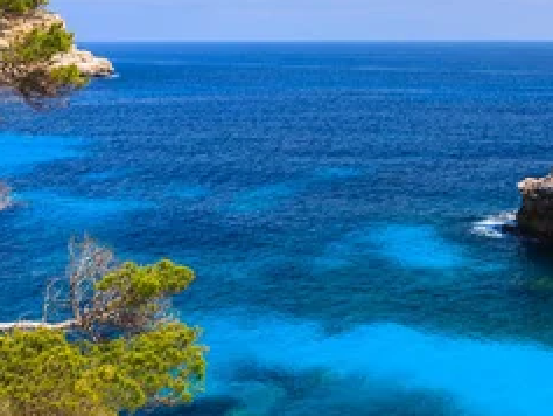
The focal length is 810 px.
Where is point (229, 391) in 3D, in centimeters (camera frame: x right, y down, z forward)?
(-145, 600, 2688)

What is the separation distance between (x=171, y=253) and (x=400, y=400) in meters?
17.9

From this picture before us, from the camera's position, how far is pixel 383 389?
26.7 meters

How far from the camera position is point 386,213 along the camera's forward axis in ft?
157

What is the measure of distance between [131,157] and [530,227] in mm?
37189

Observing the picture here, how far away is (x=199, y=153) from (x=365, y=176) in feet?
58.2

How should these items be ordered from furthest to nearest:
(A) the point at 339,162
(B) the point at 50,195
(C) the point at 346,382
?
(A) the point at 339,162 → (B) the point at 50,195 → (C) the point at 346,382

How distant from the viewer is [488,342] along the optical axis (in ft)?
98.2

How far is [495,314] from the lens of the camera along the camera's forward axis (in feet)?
106

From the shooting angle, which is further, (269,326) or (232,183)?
(232,183)

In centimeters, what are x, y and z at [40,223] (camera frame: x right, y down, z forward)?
(-1261, 82, 4589)

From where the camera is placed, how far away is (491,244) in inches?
1626

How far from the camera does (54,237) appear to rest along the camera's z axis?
42994mm

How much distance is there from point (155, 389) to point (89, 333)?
195 centimetres

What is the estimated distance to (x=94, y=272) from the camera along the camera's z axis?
15988 mm

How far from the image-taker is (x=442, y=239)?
4254cm

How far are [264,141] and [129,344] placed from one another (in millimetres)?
62204

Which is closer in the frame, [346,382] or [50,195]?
[346,382]

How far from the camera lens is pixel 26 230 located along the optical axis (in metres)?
44.1

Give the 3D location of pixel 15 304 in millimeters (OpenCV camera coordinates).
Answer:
(-9857, 3708, 32485)

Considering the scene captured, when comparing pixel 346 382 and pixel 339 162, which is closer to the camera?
pixel 346 382

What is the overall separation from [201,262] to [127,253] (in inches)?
148

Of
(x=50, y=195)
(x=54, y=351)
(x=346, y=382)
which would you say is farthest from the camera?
(x=50, y=195)
